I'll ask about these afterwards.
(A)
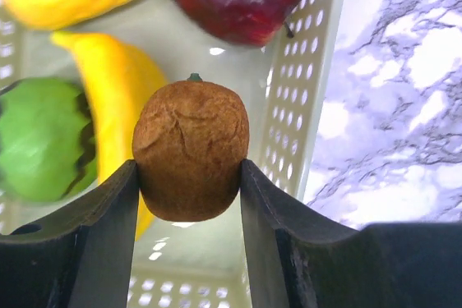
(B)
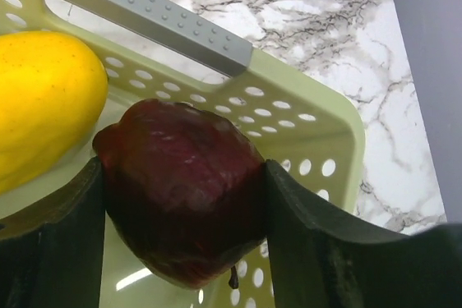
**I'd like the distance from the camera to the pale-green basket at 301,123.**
6.1 in

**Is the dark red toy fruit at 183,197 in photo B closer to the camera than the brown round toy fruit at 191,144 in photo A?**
Yes

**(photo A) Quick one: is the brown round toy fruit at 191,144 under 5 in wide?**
Yes

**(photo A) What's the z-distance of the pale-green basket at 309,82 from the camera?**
7.2 in

